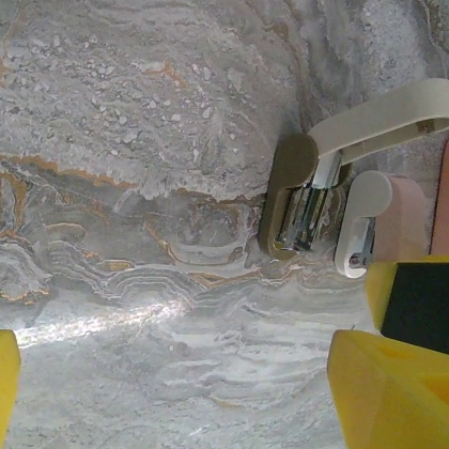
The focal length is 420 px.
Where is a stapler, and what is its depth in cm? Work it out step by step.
Pixel: (313, 160)
Edge pixels: (260, 226), (431, 79)
Span in pixels = √((431 − 260)² + (226 − 79)²) = 225 px
Real span ≈ 9.9 cm
Distance = focal length × real span ÷ span in pixels = 420 × 9.9 ÷ 225 = 18.5 cm
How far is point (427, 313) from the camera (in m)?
0.181
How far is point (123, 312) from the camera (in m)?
0.190
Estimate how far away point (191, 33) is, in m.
0.175
